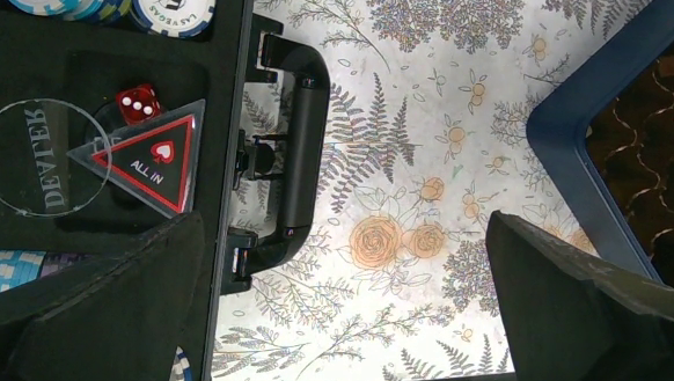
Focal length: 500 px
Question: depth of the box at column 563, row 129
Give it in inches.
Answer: 13.1

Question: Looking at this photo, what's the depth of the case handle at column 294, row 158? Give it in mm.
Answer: 311

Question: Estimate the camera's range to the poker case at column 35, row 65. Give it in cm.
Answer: 23.6

